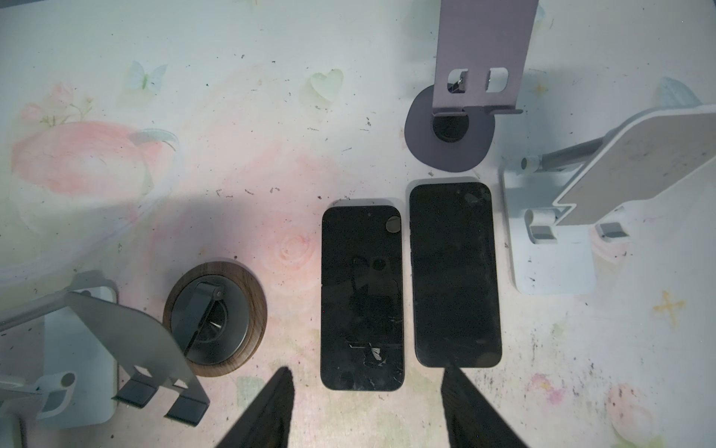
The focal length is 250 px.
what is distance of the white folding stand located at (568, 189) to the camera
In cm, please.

15.5 centimeters.

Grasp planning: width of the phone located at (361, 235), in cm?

7.2 centimeters.

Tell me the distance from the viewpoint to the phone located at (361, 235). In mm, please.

230 millimeters.

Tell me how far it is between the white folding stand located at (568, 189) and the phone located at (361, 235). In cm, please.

15.0 centimeters.

